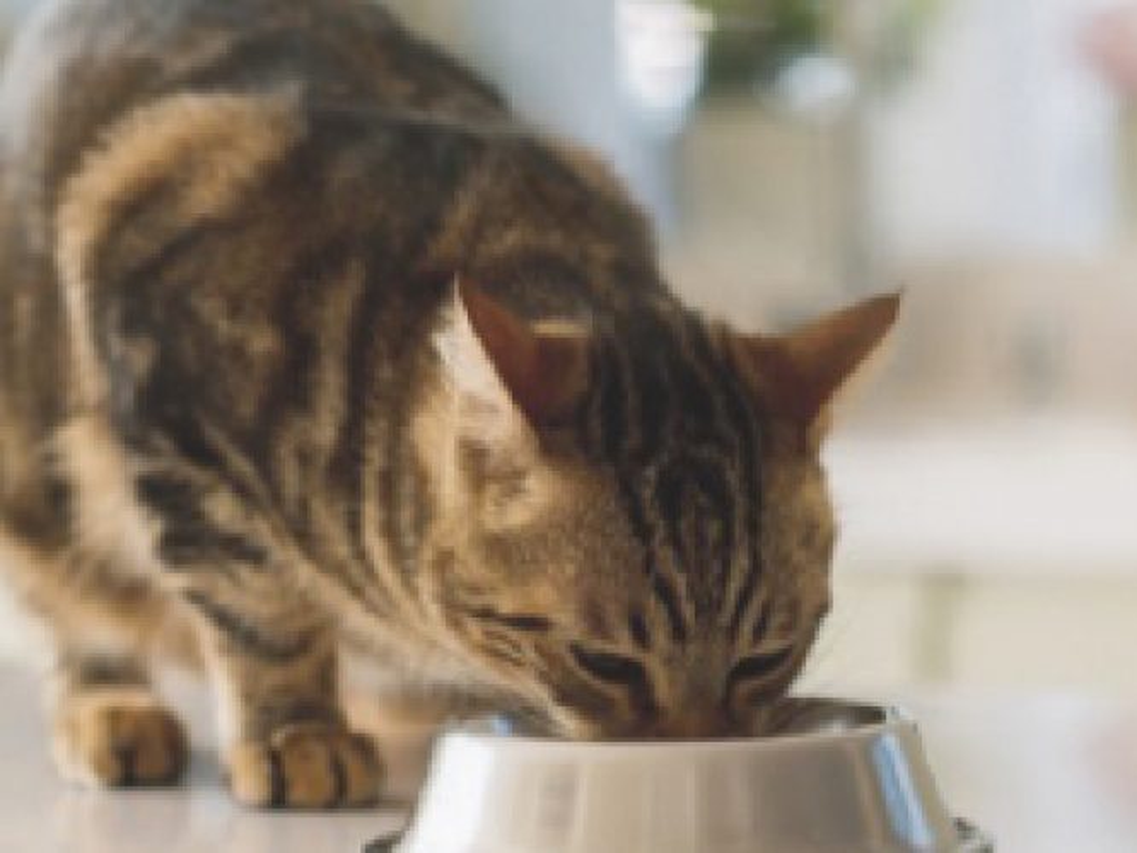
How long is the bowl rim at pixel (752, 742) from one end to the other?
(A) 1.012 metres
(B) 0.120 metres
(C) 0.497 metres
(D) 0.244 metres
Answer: B
